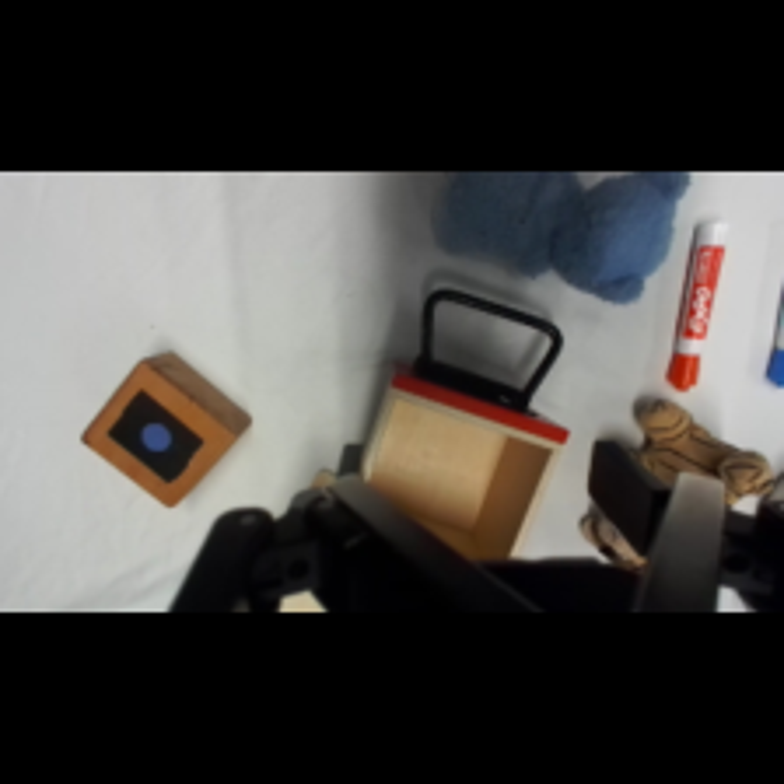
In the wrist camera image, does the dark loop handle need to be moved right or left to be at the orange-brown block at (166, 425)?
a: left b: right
a
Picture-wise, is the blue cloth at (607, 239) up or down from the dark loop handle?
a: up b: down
a
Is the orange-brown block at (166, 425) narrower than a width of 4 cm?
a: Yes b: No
b
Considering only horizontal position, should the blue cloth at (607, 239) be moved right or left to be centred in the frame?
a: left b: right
a
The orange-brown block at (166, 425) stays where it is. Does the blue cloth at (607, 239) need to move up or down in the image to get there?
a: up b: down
b
